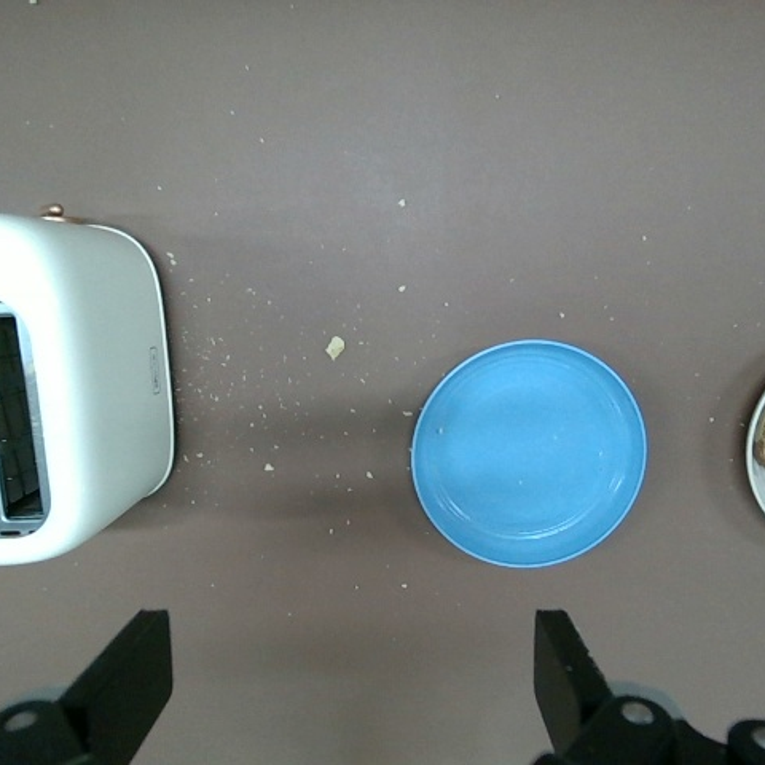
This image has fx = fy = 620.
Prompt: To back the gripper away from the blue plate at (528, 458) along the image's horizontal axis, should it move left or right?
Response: left

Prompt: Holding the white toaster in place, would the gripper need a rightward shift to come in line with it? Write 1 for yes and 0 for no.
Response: 0

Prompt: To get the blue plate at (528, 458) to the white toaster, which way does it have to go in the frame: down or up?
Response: up

